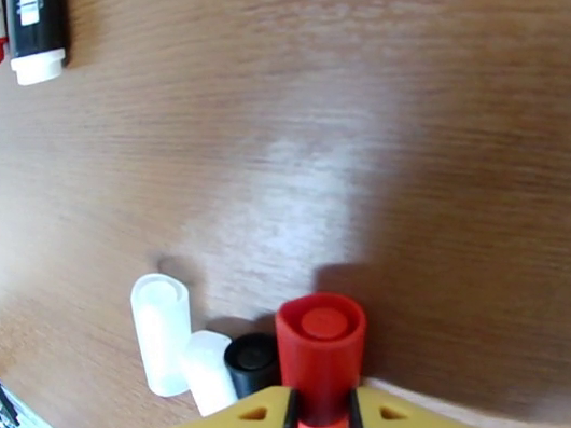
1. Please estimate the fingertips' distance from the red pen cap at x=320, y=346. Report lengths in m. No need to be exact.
About 0.02 m from the red pen cap at x=320, y=346.
